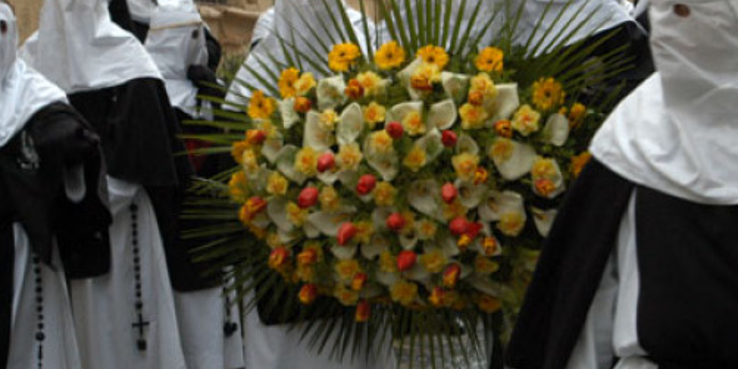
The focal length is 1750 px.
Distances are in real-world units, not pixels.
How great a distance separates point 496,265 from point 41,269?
102 inches

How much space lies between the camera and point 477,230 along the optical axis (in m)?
4.98

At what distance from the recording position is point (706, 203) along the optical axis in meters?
3.70

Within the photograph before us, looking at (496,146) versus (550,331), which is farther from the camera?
(496,146)

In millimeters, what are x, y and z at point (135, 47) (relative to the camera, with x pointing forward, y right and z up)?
(7979, -1063, 623)

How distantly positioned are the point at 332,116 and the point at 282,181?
25 cm

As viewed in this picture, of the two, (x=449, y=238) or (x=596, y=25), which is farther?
(x=596, y=25)

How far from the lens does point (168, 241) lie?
27.5 ft

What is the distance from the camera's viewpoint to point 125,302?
7.90 meters

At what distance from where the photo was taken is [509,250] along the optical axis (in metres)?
5.10

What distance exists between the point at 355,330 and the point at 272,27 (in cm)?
149

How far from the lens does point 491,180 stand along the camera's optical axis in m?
5.08

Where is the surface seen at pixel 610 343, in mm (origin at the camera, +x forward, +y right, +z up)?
(3938, 545, -358)

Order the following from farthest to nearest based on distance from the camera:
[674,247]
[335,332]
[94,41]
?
[94,41]
[335,332]
[674,247]

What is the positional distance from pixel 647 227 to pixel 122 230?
4.51 m

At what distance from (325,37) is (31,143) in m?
1.23

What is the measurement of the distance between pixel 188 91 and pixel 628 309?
5.28 meters

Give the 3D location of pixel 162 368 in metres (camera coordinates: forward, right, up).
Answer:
(8.17, -0.97, -0.86)

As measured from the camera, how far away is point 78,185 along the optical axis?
7.02m

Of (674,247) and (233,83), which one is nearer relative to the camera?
(674,247)

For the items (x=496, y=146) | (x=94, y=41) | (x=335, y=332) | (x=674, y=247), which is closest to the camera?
(x=674, y=247)

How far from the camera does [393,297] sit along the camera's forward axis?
510 cm

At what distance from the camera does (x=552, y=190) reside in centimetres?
500
